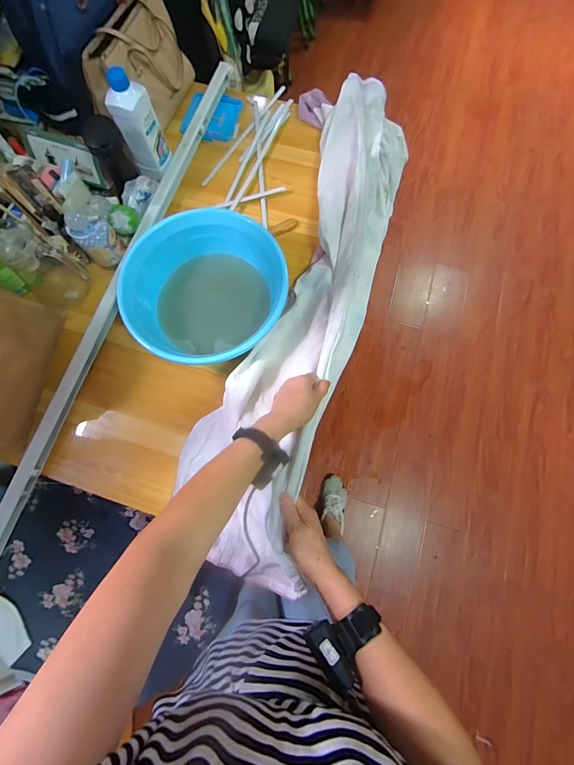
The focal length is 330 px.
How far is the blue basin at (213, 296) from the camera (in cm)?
75.1
